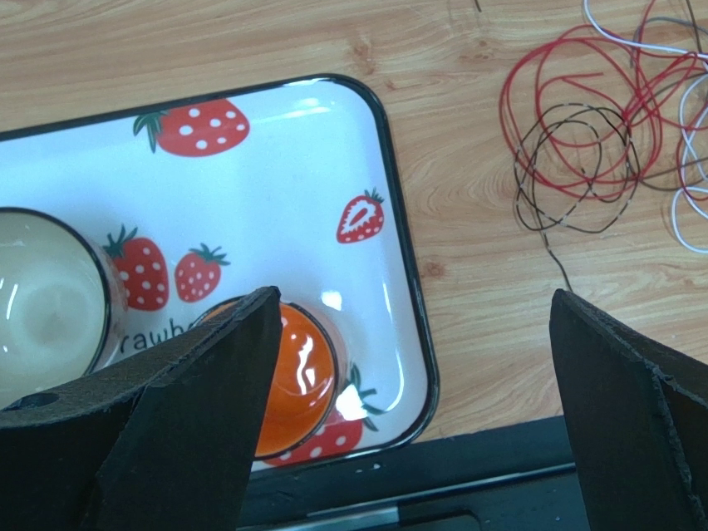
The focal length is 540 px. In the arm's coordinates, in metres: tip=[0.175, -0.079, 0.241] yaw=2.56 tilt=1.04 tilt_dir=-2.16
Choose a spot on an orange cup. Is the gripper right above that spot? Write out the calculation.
Orange cup: pixel (308, 376)
Going straight down, the gripper lands at: (411, 318)
Offset right in the picture ≈ -0.062 m
Offset up in the picture ≈ -0.036 m
Picture right, in the arm's axes = (cos(yaw), sin(yaw)) = (cos(2.56), sin(2.56)) = (-0.836, 0.549)
Picture up, in the arm's axes = (-sin(yaw), cos(yaw)) = (-0.549, -0.836)
Move = offset right × picture right + offset up × picture up = -0.062 × (-0.836, 0.549) + (-0.036) × (-0.549, -0.836) = (0.072, -0.004) m
New position = tip + move = (0.175, -0.079) + (0.072, -0.004) = (0.247, -0.083) m
Distance to move = √(0.072² + (-0.004)²) = 0.072 m
Lined up (within 0.02 m)? 0.072 ≥ 0.02, so no
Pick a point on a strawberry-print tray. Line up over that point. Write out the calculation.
Strawberry-print tray: pixel (231, 184)
Going straight down, the gripper lands at: (411, 318)
Offset right in the picture ≈ -0.131 m
Offset up in the picture ≈ 0.094 m
Picture right, in the arm's axes = (cos(yaw), sin(yaw)) = (cos(2.56), sin(2.56)) = (-0.836, 0.549)
Picture up, in the arm's axes = (-sin(yaw), cos(yaw)) = (-0.549, -0.836)
Move = offset right × picture right + offset up × picture up = -0.131 × (-0.836, 0.549) + 0.094 × (-0.549, -0.836) = (0.058, -0.151) m
New position = tip + move = (0.175, -0.079) + (0.058, -0.151) = (0.233, -0.230) m
Distance to move = √(0.058² + (-0.151)²) = 0.162 m
Lined up before moving (within 0.02 m)? 0.162 ≥ 0.02, so no
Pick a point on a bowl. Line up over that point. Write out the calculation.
Bowl: pixel (6, 295)
Going straight down, the gripper lands at: (411, 318)
Offset right in the picture ≈ -0.267 m
Offset up in the picture ≈ 0.011 m
Picture right, in the arm's axes = (cos(yaw), sin(yaw)) = (cos(2.56), sin(2.56)) = (-0.836, 0.549)
Picture up, in the arm's axes = (-sin(yaw), cos(yaw)) = (-0.549, -0.836)
Move = offset right × picture right + offset up × picture up = -0.267 × (-0.836, 0.549) + 0.011 × (-0.549, -0.836) = (0.217, -0.156) m
New position = tip + move = (0.175, -0.079) + (0.217, -0.156) = (0.392, -0.235) m
Distance to move = √(0.217² + (-0.156)²) = 0.267 m
Lined up before moving (within 0.02 m)? 0.267 ≥ 0.02, so no
